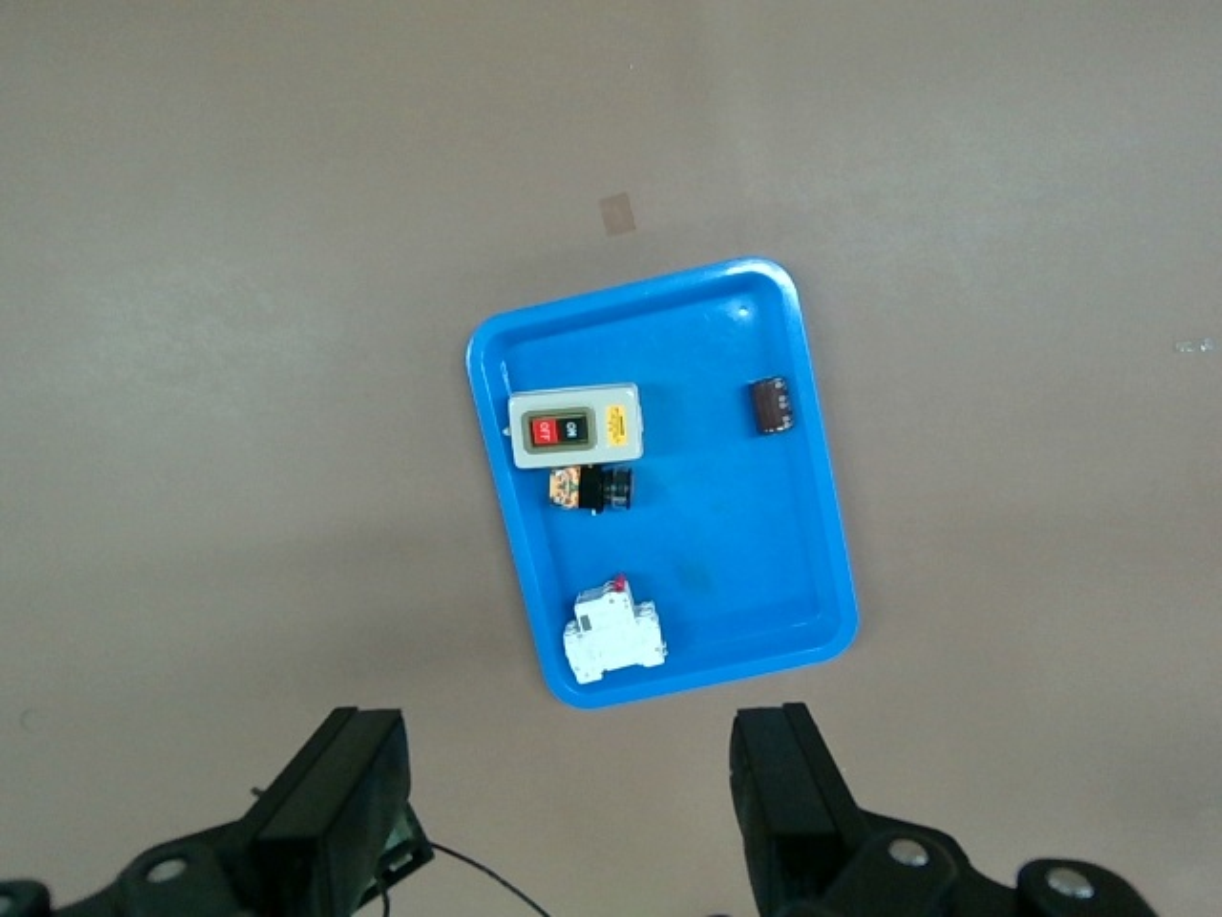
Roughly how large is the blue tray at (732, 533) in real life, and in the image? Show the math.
Real span ≈ 32.7 cm
Opposite edges: (622, 287), (711, 682)
Apparent span = √((711 − 622)² + (682 − 287)²) = 405 px
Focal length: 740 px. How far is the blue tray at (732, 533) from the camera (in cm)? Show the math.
Depth = focal length × real span / apparent span = 740 × 32.7 / 405 = 59.7 cm
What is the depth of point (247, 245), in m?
0.598
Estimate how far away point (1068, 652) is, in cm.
62.8
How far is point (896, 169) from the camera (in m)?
0.577
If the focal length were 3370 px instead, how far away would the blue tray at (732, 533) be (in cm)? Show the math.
Depth = focal length × real span / apparent span = 3370 × 32.7 / 405 = 272.1 cm
